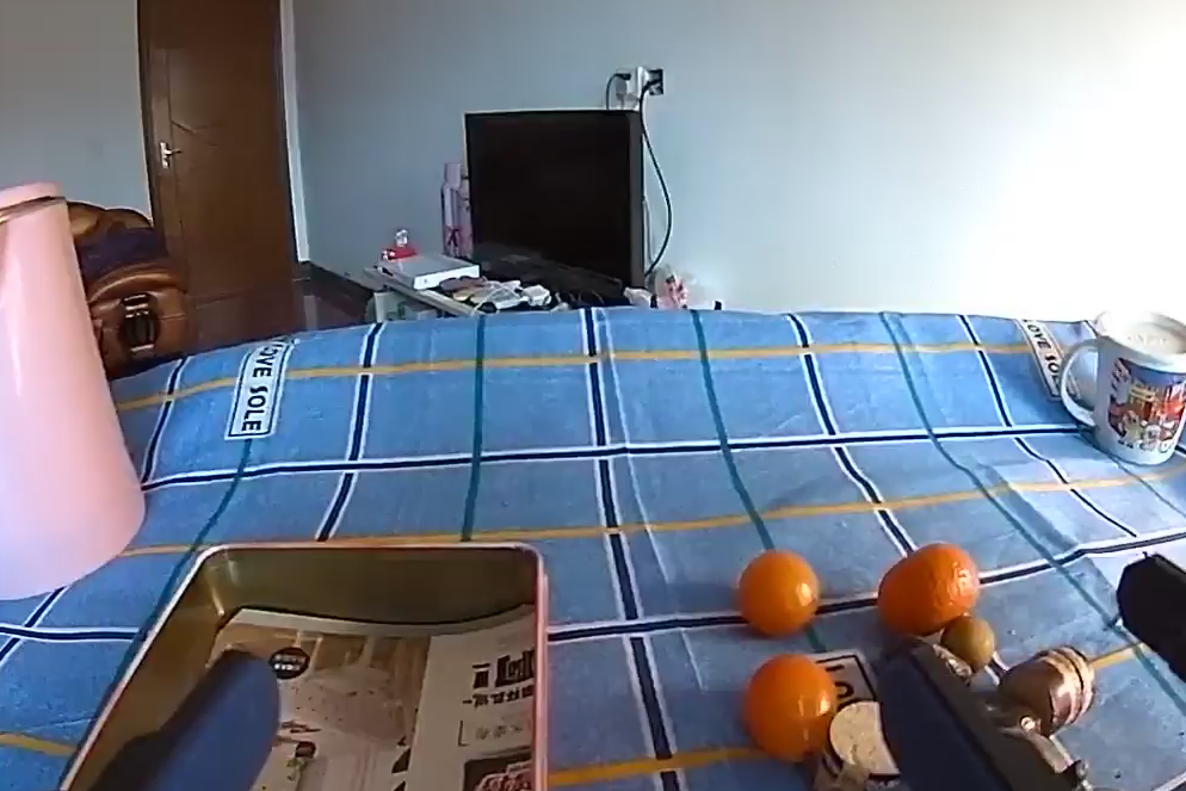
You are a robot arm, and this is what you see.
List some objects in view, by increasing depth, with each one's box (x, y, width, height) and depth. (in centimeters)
orange fruit: [742, 654, 97, 108], 23.5 cm
small green fruit: [940, 614, 57, 57], 26.6 cm
orange fruit: [877, 543, 104, 93], 27.6 cm
orange fruit: [737, 550, 83, 86], 29.6 cm
black television: [464, 110, 181, 181], 186.0 cm
brown leather sofa: [68, 202, 125, 174], 272.5 cm

